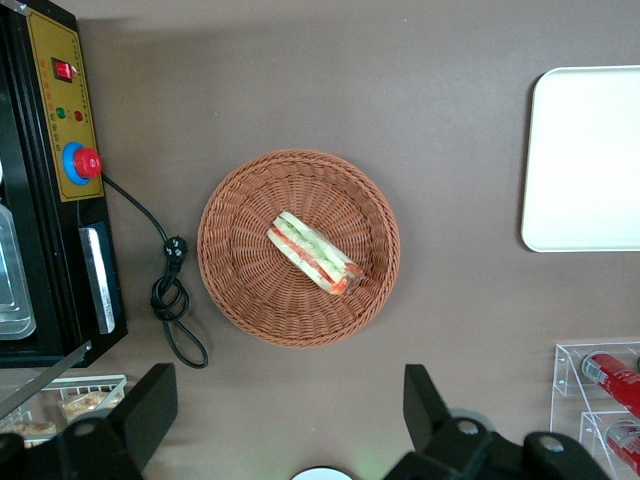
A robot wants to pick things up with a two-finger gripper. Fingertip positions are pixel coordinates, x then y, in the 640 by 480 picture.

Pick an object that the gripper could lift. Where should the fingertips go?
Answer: [[146, 298], [198, 293]]

